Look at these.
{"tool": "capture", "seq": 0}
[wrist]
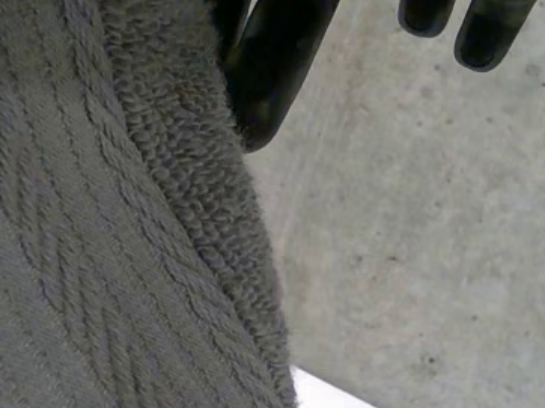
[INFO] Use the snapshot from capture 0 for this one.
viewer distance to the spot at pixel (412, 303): 66.8 cm
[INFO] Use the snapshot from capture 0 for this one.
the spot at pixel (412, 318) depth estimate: 66.9 cm
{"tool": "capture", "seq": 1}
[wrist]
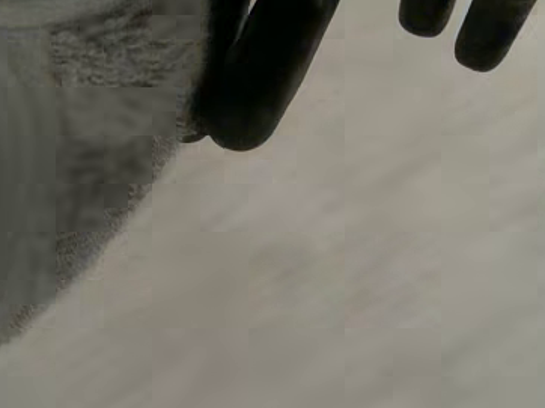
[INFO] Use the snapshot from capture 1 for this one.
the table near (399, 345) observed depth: 56.7 cm
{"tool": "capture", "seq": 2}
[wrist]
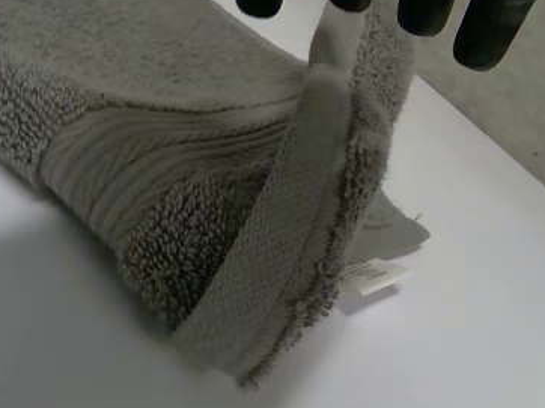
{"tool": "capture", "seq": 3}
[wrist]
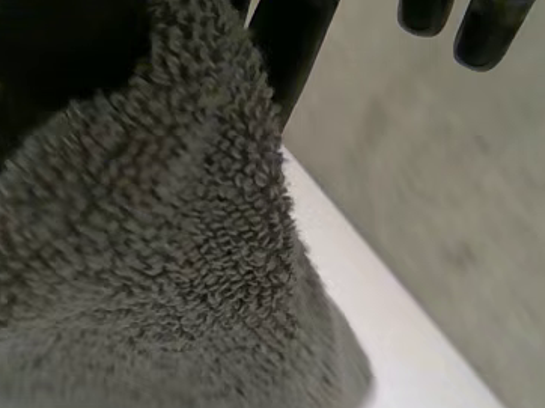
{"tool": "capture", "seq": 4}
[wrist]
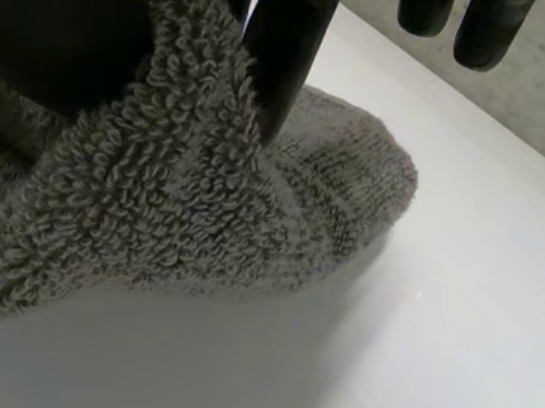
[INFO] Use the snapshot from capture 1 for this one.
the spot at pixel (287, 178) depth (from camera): 58.2 cm
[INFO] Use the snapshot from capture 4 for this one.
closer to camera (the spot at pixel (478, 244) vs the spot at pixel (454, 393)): the spot at pixel (454, 393)
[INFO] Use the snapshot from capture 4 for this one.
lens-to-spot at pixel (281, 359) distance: 23.8 cm
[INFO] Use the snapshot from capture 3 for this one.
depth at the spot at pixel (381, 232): 69.2 cm
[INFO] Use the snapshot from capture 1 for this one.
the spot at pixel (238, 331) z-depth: 54.3 cm
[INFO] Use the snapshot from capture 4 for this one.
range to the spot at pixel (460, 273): 34.2 cm
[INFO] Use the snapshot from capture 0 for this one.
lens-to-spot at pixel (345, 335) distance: 70.2 cm
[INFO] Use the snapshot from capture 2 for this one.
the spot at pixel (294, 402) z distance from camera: 22.8 cm
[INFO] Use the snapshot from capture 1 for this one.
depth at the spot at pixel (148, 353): 52.6 cm
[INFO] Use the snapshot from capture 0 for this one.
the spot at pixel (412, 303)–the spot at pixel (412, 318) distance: 1.7 cm
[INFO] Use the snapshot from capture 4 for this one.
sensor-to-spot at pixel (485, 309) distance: 32.6 cm
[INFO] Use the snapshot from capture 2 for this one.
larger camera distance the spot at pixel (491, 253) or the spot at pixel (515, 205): the spot at pixel (515, 205)
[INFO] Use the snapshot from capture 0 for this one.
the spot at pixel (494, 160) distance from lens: 62.9 cm
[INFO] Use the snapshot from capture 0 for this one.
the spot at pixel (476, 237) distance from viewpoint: 63.9 cm
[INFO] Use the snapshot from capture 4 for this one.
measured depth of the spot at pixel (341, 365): 25.0 cm
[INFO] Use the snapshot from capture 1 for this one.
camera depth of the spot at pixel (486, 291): 59.3 cm
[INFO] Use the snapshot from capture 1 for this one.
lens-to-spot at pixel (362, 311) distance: 56.7 cm
